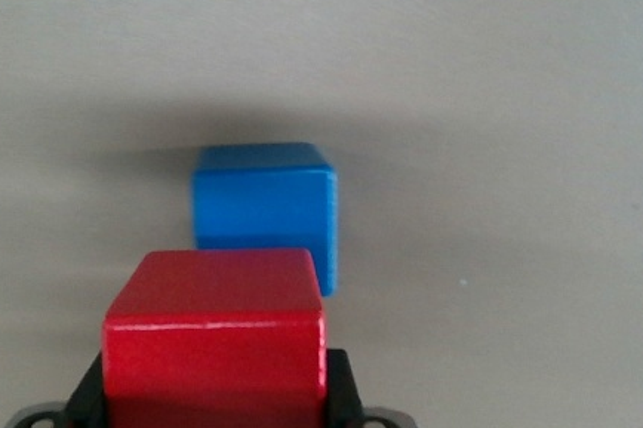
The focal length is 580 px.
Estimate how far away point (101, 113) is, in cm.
23.5
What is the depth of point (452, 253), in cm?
25.8
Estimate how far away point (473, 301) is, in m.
0.263
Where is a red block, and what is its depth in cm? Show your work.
Pixel: (214, 333)
Edges: (106, 383), (325, 378)
Size in the image = sqrt((325 - 106)^2 + (383 - 378)^2) = 219 px
Actual size ≈ 4.8 cm
Depth = focal length * actual size / size in the image = 580 * 4.8 / 219 = 12.7 cm
